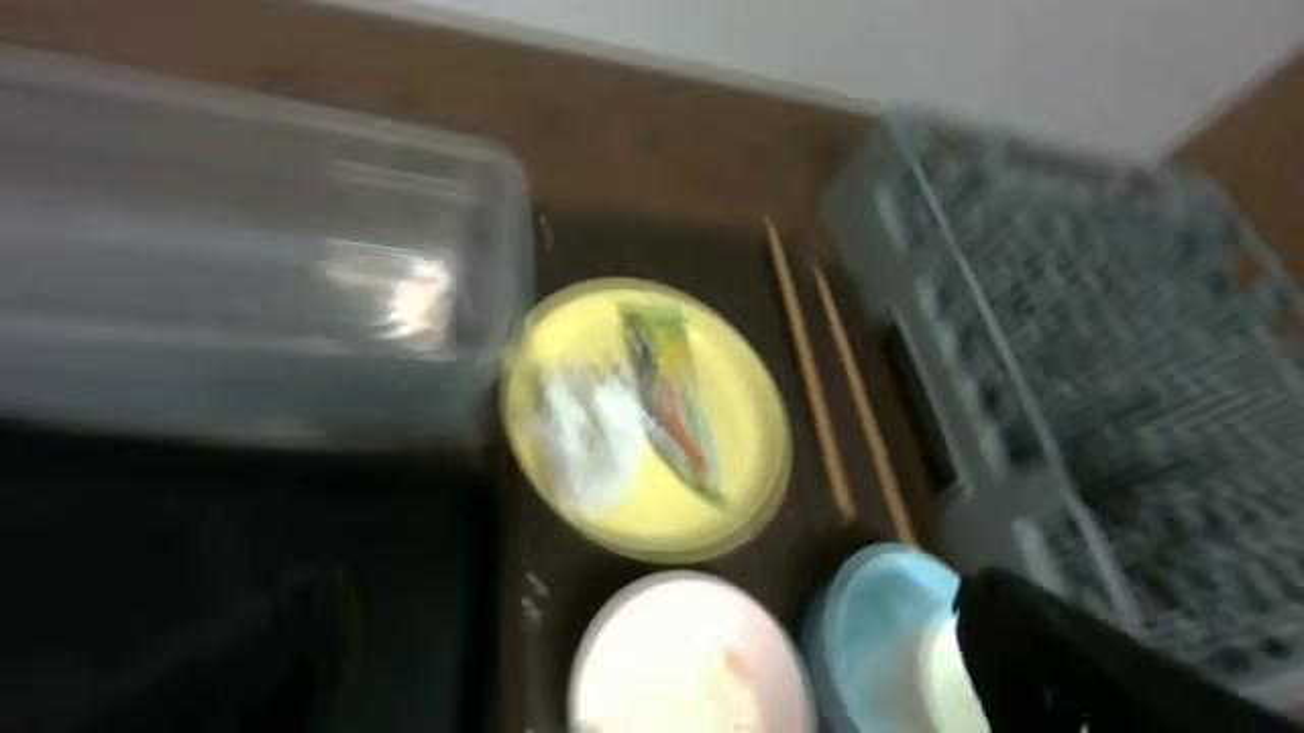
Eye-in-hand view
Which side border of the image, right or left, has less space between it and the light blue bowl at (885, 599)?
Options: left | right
right

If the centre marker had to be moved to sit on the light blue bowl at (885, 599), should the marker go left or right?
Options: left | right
right

